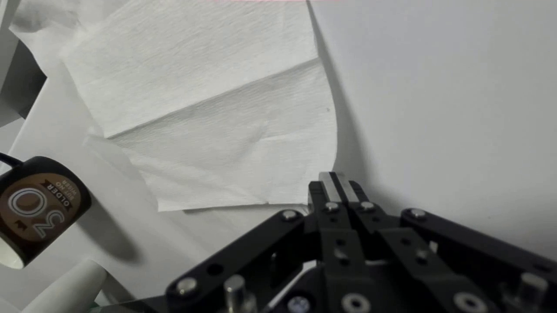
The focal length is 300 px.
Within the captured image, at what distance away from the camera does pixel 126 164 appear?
0.297 meters

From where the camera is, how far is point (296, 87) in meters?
0.187

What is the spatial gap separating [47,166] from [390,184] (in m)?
0.355

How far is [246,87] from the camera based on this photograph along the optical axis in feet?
0.644

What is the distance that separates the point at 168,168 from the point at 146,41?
0.116 m

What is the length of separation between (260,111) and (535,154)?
0.162 metres

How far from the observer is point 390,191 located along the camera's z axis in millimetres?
210

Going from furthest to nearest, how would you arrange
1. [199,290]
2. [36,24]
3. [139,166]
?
[139,166]
[36,24]
[199,290]

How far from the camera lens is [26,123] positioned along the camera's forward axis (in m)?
0.316

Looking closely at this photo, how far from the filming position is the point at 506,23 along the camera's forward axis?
0.136 metres

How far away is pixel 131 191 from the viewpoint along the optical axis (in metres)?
0.322

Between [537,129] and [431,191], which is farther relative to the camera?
[431,191]

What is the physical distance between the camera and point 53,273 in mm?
577

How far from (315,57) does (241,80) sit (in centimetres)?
5.1

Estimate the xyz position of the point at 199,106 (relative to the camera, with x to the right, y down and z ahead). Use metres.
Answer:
(-0.054, -0.036, 0.216)

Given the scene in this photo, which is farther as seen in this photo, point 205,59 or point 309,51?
point 205,59

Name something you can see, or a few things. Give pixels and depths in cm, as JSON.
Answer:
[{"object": "dark mug", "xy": [41, 209], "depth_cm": 30.7}, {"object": "napkin", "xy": [243, 143], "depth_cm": 22.5}]

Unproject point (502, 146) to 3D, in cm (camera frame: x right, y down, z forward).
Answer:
(12.9, -0.5, 16.8)
